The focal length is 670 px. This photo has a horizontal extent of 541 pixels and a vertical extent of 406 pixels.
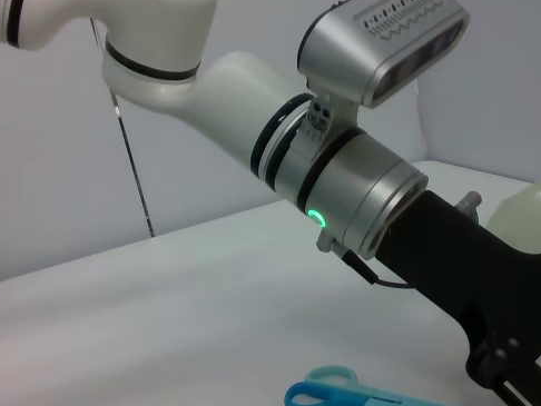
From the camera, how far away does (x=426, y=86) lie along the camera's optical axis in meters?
0.904

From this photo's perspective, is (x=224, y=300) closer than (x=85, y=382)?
No

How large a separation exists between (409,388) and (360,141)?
0.523ft

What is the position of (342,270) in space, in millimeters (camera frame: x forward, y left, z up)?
(613, -66, -62)

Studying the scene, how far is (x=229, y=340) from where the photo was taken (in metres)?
0.523

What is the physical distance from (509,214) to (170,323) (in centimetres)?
29.4

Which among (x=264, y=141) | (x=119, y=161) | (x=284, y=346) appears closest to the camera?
(x=264, y=141)

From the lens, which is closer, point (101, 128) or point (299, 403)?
point (299, 403)

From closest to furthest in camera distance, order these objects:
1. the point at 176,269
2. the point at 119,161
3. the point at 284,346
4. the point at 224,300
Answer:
1. the point at 284,346
2. the point at 224,300
3. the point at 176,269
4. the point at 119,161

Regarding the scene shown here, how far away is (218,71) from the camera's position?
14.99 inches

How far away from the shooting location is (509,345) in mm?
303

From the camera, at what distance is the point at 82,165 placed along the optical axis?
0.834 metres

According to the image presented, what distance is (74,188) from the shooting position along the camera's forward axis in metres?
0.837

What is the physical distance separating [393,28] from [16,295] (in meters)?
0.580

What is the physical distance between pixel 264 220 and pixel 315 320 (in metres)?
0.318

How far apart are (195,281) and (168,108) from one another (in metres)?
0.307

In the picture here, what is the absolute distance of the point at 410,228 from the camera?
336 mm

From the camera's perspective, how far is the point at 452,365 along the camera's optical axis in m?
0.419

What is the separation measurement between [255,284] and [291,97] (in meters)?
0.292

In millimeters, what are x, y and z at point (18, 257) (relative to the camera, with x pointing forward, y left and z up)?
(838, 303, -66)

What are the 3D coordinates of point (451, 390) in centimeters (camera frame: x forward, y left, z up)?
(39.3, -10.6, -11.1)

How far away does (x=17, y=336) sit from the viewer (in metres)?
0.630

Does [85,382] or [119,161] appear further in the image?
[119,161]
